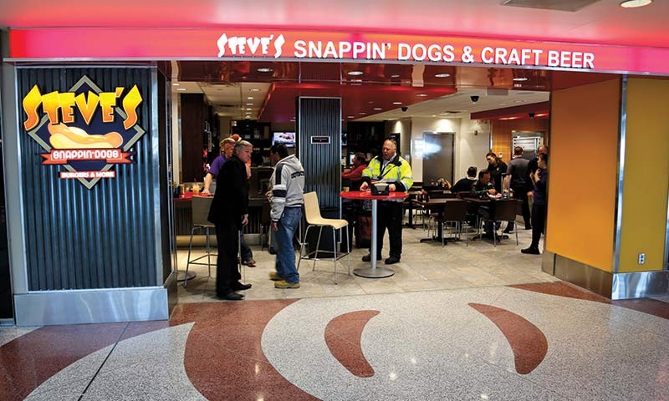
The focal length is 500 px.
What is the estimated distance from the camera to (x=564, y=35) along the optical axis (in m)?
4.72

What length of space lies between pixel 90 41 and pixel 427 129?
13.0 meters

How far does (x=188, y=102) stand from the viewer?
10773 mm

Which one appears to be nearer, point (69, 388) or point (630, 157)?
point (69, 388)

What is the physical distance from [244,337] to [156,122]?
206 centimetres

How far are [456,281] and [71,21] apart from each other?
4.72m

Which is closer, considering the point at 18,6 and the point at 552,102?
the point at 18,6

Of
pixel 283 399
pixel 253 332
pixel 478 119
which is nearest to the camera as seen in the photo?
pixel 283 399

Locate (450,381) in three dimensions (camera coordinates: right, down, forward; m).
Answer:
(0.79, 1.23, 3.41)

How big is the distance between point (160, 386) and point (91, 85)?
2.67 meters

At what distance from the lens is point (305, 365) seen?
366cm

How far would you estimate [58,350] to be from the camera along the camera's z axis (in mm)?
3938

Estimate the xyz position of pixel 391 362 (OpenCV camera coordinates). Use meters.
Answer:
(0.42, 1.20, 3.70)

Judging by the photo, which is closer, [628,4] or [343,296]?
[628,4]

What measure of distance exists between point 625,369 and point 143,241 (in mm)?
4063

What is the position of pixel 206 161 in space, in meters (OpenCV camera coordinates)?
(-3.14, -0.96, 12.37)

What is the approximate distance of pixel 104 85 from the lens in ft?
14.5

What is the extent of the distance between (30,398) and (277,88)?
16.8ft

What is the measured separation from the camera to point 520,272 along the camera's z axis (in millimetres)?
6410

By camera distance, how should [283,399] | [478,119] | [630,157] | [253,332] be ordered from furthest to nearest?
[478,119]
[630,157]
[253,332]
[283,399]

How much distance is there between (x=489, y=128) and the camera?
15.8 meters

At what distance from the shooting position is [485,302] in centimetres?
513

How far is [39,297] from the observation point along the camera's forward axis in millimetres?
4484
